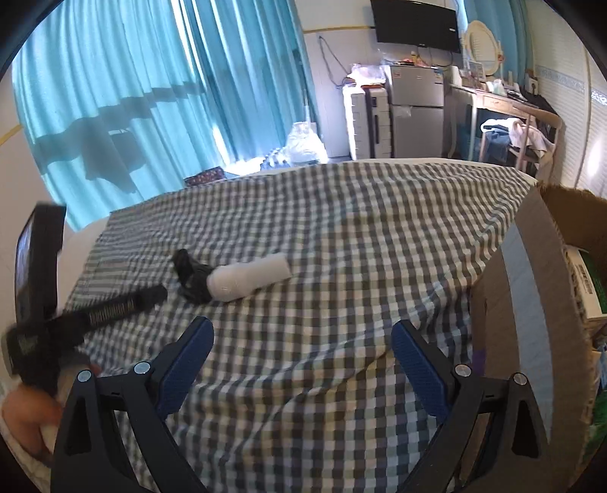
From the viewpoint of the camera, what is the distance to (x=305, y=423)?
169 millimetres

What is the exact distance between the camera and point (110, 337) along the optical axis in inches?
10.64

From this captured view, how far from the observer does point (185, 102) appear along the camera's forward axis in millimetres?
1378

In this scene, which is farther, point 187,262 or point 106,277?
point 106,277

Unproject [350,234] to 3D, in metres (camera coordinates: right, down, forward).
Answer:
(0.063, -0.026, 0.307)

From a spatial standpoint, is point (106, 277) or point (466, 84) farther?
point (466, 84)

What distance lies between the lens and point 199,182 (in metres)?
1.601

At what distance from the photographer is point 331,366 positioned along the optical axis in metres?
0.193

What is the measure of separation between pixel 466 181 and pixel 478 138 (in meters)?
1.523

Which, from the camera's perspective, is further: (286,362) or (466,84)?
(466,84)

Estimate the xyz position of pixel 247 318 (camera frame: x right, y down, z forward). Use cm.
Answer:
(-6.4, 7.4, 25.8)

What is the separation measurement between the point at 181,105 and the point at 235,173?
2.522ft

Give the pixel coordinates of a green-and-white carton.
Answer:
(586, 281)

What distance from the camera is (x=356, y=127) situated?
1392 millimetres

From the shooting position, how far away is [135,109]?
881 millimetres

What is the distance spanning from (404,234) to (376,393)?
20.1 centimetres

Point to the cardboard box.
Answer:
[531,288]

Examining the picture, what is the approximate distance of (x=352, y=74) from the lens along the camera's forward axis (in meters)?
1.210

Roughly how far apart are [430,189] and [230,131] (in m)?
2.071
